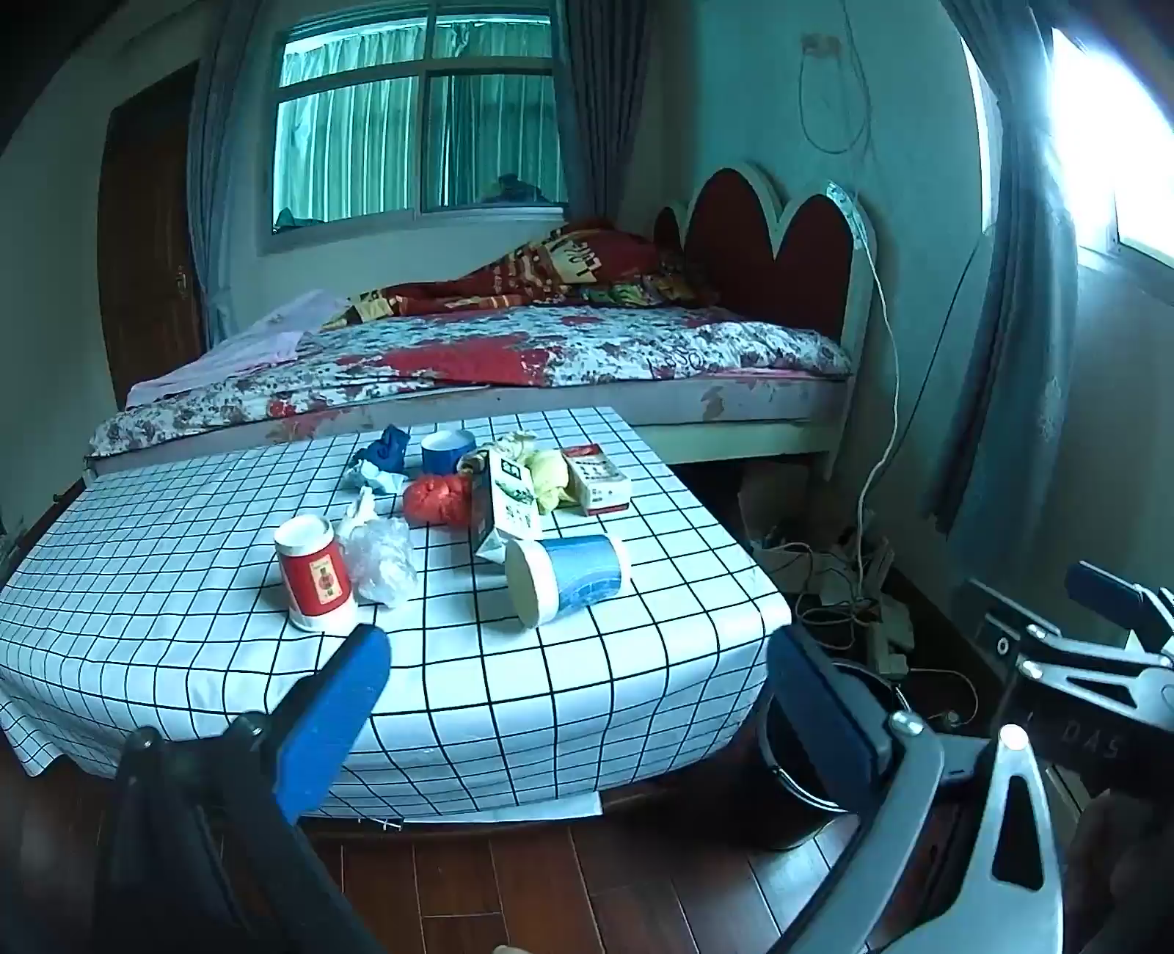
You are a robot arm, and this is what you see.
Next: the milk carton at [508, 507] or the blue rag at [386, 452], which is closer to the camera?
milk carton
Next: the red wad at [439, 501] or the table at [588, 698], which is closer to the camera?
table
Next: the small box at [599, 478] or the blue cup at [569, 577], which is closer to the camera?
blue cup
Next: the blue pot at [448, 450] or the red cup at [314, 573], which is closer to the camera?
red cup
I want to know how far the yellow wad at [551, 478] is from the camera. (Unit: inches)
19
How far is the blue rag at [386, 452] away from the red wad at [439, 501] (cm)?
16
